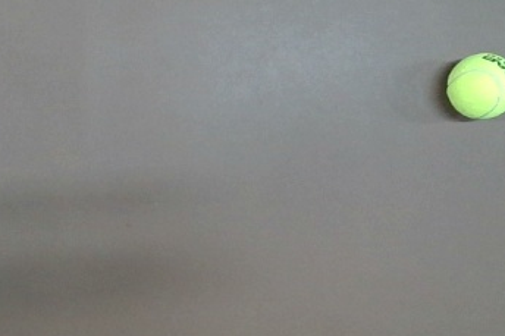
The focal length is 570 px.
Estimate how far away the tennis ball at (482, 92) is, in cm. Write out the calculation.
Actual size ≈ 6.4 cm
Endpoints: (482, 53), (482, 118)
Size in the image = 118 - 53 = 65 px
Depth = focal length × actual size / size in the image = 570 × 6.4 / 65 = 56.1 cm
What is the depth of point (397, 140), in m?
0.613
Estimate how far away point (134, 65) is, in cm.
60.5
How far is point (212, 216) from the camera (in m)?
0.622
